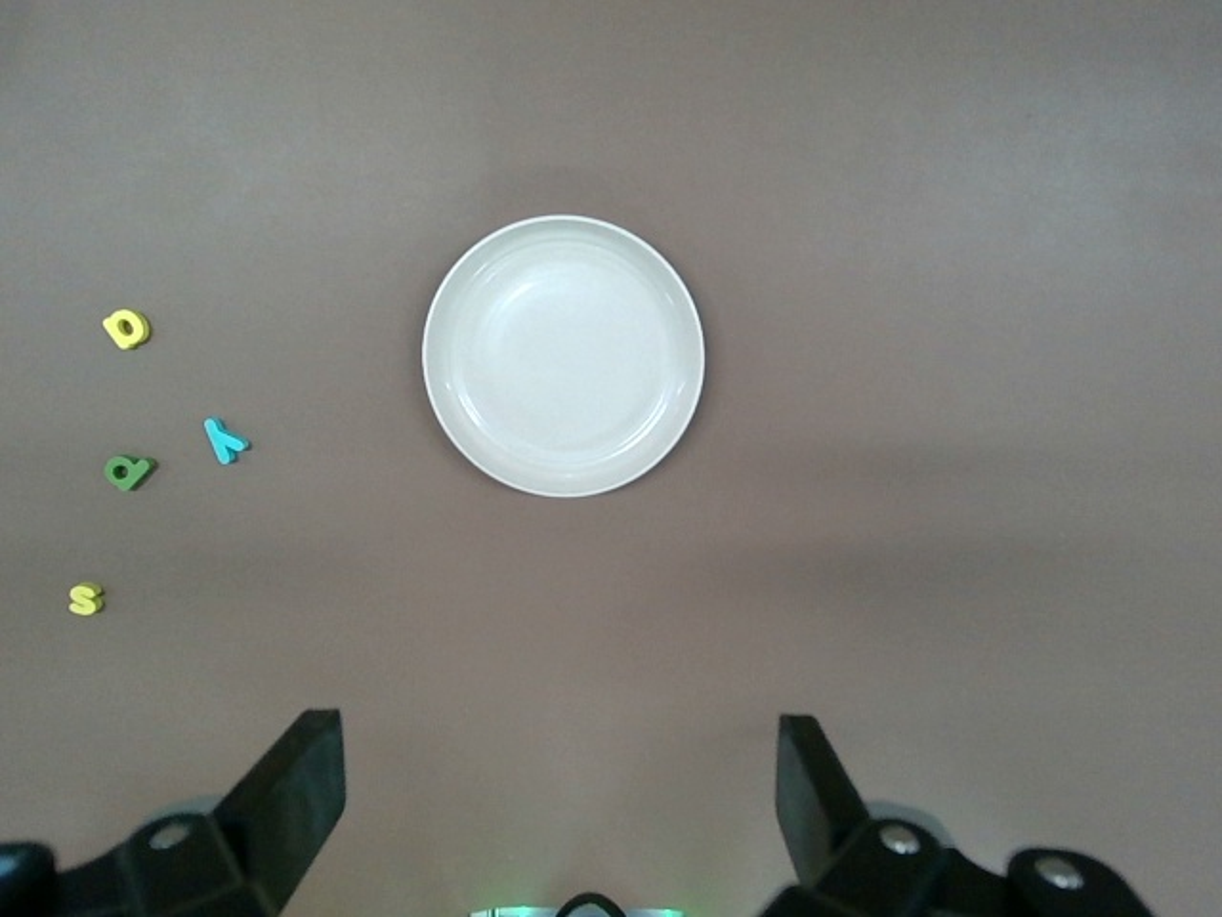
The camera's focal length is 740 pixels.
The real width of the beige plate @ (566, 356) is roughly 199 mm.
The range from the camera to the beige plate @ (566, 356) is 541 mm.
